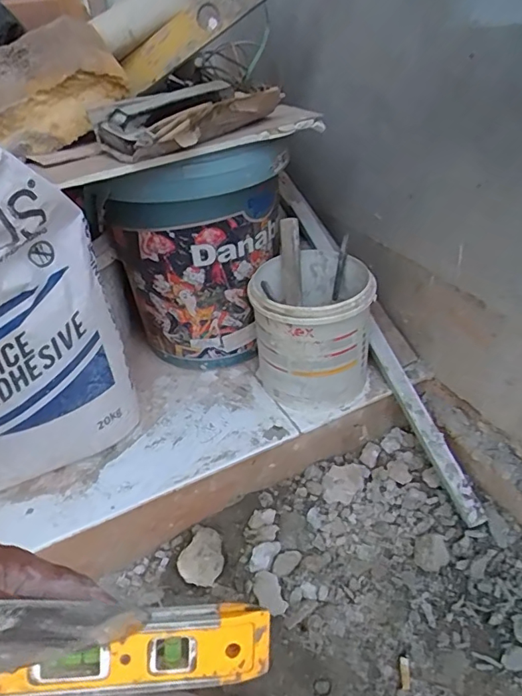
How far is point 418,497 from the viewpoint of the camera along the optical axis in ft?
2.51

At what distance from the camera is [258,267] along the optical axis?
0.79 meters

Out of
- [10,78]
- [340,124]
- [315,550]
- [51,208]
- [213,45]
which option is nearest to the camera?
[51,208]

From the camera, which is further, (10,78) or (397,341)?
(397,341)

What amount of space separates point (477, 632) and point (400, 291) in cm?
50.2

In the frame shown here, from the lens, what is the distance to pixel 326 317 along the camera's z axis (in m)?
0.67

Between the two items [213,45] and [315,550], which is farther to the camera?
[213,45]

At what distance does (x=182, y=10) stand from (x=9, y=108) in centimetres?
29.3

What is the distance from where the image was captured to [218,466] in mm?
702

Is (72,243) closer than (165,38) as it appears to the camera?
Yes

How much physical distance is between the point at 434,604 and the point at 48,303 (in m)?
0.63

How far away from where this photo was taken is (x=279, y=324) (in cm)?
69.1

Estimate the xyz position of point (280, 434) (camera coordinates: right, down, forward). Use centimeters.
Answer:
(2.9, 12.9, 73.8)

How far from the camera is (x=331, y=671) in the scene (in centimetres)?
59.2

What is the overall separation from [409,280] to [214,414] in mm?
383

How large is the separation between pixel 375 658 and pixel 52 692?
1.512 feet

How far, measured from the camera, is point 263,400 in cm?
80.4

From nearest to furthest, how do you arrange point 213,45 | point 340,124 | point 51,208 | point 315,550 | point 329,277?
1. point 51,208
2. point 315,550
3. point 329,277
4. point 340,124
5. point 213,45

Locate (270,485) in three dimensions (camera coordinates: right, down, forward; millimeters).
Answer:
(15, 214, 768)

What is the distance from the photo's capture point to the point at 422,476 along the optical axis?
782mm

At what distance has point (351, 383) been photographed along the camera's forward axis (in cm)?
76.7

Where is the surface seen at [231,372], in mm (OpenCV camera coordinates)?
(-52, 44, 863)

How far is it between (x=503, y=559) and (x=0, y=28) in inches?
51.05
